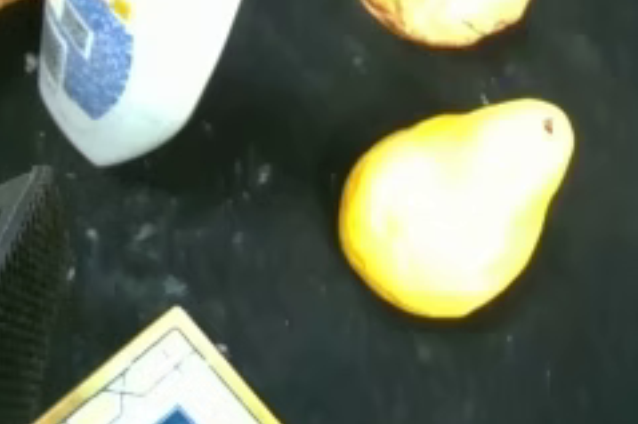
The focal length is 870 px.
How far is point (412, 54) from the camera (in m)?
0.358
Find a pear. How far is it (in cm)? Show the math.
Position in the image: (455, 180)
Endpoints: (403, 309), (483, 108)
Apparent span = √((483 − 403)² + (309 − 108)²) = 216 px
Physical span ≈ 7.3 cm
Distance from the camera = focal length × physical span ÷ apparent span = 870 × 7.3 ÷ 216 = 29.4 cm
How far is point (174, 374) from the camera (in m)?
0.267
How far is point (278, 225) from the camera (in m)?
0.312
